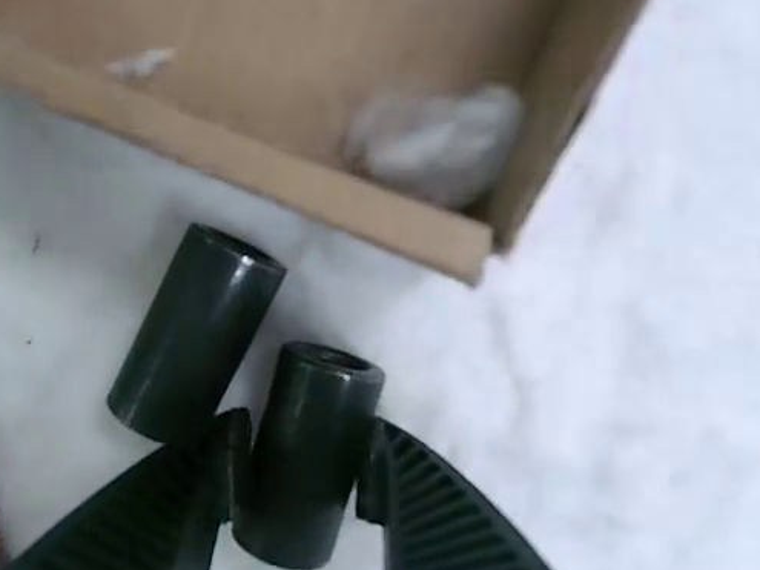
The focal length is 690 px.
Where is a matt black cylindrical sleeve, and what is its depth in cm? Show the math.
Position in the image: (306, 486)
Edges: (254, 439), (358, 475)
Size in pixels = √((358 − 254)² + (475 − 439)²) = 110 px
True size ≈ 1.9 cm
Distance from the camera = focal length × true size / size in pixels = 690 × 1.9 / 110 = 11.9 cm
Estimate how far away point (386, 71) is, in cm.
12.4
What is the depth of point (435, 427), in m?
0.135
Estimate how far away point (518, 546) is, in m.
0.094
